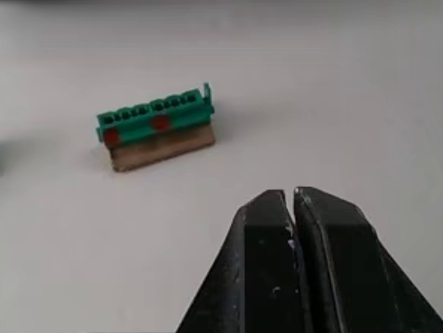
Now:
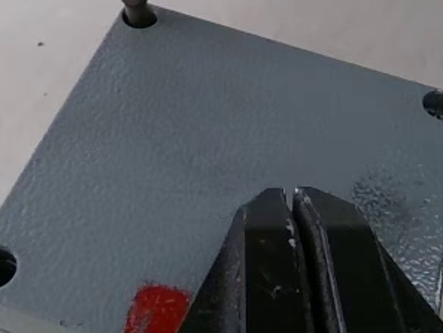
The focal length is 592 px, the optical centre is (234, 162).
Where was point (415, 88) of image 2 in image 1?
out of view
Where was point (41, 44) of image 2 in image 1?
out of view
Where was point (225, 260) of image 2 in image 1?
on the gripper
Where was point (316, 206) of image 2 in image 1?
on the gripper
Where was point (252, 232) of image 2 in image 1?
on the gripper
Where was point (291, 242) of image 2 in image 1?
on the gripper
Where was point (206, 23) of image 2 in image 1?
out of view
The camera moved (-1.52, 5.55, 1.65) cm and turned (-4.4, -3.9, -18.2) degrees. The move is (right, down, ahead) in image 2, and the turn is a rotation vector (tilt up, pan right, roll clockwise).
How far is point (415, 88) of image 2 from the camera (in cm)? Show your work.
In image 1: out of view, so can't triangulate
Estimated depth ~ 12.3 cm
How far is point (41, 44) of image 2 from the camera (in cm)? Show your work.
In image 1: out of view, so can't triangulate
Estimated depth ~ 20.3 cm
